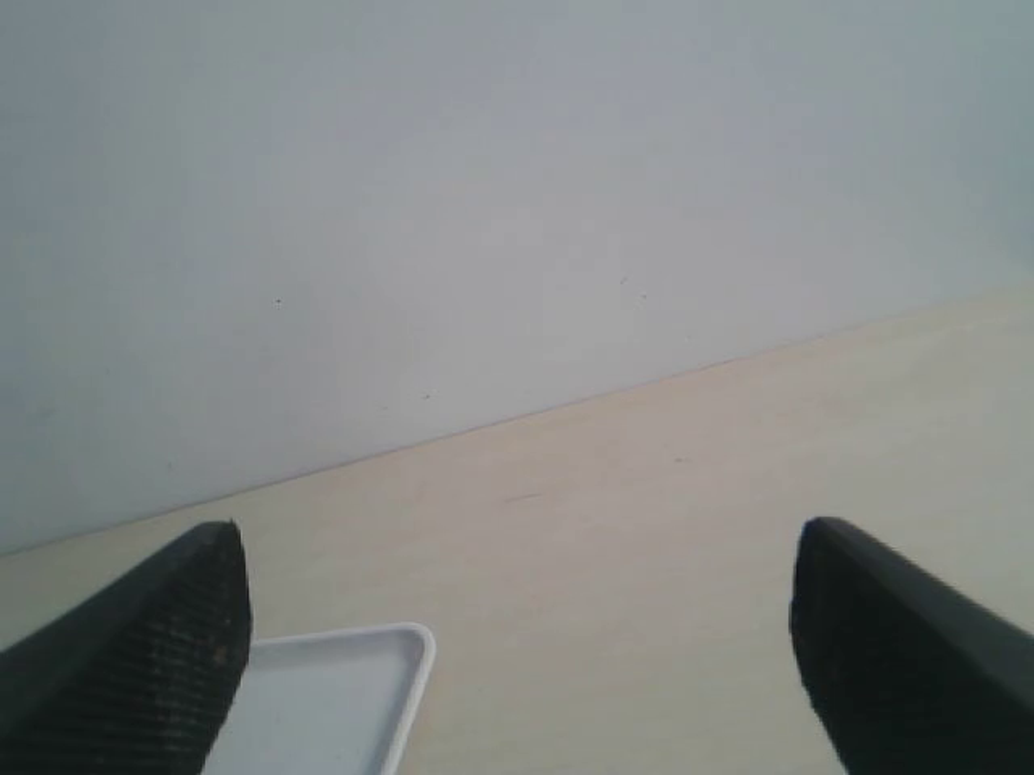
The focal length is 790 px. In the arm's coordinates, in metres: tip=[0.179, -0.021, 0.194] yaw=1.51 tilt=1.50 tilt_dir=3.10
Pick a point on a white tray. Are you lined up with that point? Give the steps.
White tray: pixel (325, 703)
Spot straight below the gripper: below the picture
Offset right in the picture ≈ -0.178 m
Offset up in the picture ≈ 0.233 m
Picture right, in the arm's axes = (cos(yaw), sin(yaw)) = (cos(1.51), sin(1.51)) = (0.061, 0.998)
Picture up, in the arm's axes = (-sin(yaw), cos(yaw)) = (-0.998, 0.061)
Move = offset right × picture right + offset up × picture up = -0.178 × (0.061, 0.998) + 0.233 × (-0.998, 0.061) = (-0.243, -0.163) m
New position = tip + move = (0.179, -0.021) + (-0.243, -0.163) = (-0.064, -0.184) m
Length of the move = √((-0.243)² + (-0.163)²) = 0.293 m
Lined up (within 0.02 m)? 0.293 ≥ 0.02, so no
